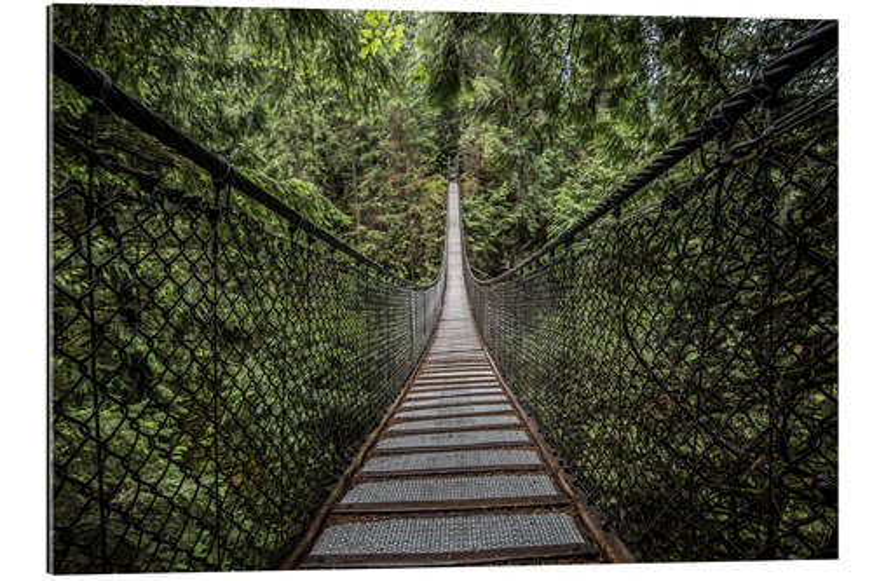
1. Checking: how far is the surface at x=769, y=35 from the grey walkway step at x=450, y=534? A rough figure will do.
151cm
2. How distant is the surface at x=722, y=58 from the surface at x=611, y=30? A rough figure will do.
35cm
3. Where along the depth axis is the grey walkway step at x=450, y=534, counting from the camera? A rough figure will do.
97cm
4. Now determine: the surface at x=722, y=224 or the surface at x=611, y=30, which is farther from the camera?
the surface at x=611, y=30
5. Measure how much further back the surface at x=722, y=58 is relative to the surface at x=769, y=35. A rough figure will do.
18cm
